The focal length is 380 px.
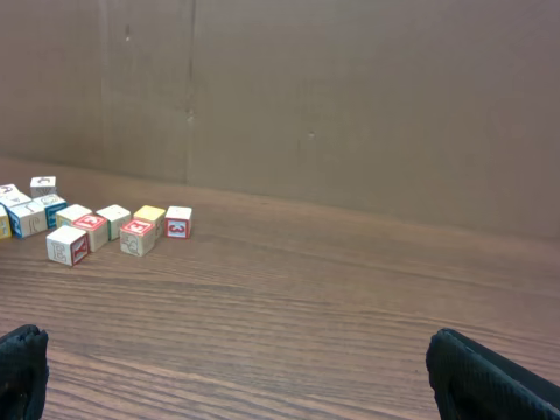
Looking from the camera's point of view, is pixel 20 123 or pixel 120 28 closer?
pixel 120 28

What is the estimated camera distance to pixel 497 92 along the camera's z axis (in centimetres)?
55.1

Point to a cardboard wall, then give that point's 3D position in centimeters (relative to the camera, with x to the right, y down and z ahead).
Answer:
[344, 93], at (9.3, -16.9, 56.0)

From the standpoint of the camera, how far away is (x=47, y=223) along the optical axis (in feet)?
1.436

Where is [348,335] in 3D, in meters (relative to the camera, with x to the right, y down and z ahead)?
(0.064, 0.119, 0.365)

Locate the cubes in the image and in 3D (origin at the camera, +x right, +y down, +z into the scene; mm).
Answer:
(100, 228), at (-207, 21, 419)

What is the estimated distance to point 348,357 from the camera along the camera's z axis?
1.118 feet

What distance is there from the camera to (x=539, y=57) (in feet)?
1.740

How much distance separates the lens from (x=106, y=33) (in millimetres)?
541

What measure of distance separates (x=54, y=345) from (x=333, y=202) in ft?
1.477

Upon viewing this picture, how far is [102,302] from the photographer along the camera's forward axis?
35.0 centimetres

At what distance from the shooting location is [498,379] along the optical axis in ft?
0.253

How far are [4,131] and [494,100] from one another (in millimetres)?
786

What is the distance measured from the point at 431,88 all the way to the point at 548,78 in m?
0.151

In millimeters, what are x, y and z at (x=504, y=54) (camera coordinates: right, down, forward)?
(299, -209, 530)

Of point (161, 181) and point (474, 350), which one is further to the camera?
point (161, 181)

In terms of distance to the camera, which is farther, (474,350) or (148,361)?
(148,361)

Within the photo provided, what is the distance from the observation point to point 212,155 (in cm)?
61.1

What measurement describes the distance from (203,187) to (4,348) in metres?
0.568
